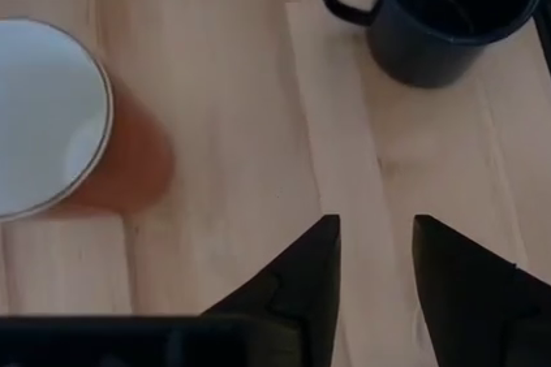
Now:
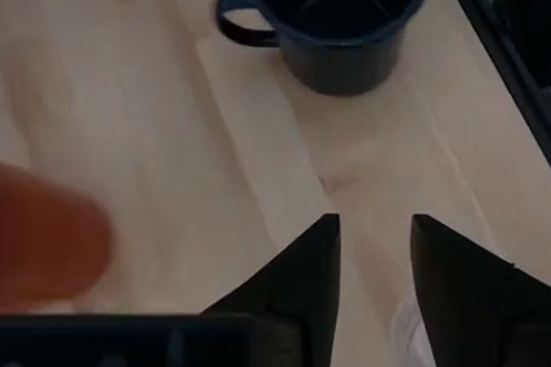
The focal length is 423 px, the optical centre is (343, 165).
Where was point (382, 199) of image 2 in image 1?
[430, 191]
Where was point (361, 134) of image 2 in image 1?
[423, 127]
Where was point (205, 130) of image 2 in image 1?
[279, 89]
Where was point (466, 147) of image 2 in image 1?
[515, 162]
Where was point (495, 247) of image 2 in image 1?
[522, 257]
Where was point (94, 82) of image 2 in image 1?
[182, 18]
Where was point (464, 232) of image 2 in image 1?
[497, 237]
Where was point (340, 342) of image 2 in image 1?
[366, 311]
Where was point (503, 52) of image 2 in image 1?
out of view
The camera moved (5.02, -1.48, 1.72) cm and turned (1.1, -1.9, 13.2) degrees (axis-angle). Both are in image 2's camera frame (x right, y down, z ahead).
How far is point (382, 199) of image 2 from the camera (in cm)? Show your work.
Same point in image 1: (430, 191)
Lens distortion: small
Corrected for the turn = (430, 191) rotated by (-1.1, 1.9, -13.2) degrees = (449, 177)
Parallax in x = 449 - 382 = 67 px
Pixels from centre = 449 - 343 = 106 px
Depth = (focal length * move right - pixels from centre * move ahead) / parallax = (423 * 5.02 - 106 * 1.72) / 67 = (2123.46 - 182.32) / 67 = 1941.14 / 67 = 29.0 cm
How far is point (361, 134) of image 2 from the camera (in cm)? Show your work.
Same point in image 1: (423, 127)
Lens distortion: small
Corrected for the turn = (423, 127) rotated by (-1.1, 1.9, -13.2) degrees = (427, 116)
Parallax in x = 427 - 361 = 66 px
Pixels from centre = 427 - 343 = 84 px
Depth = (focal length * move right - pixels from centre * move ahead) / parallax = (423 * 5.02 - 84 * 1.72) / 66 = (2123.46 - 144.48) / 66 = 1978.98 / 66 = 30.0 cm
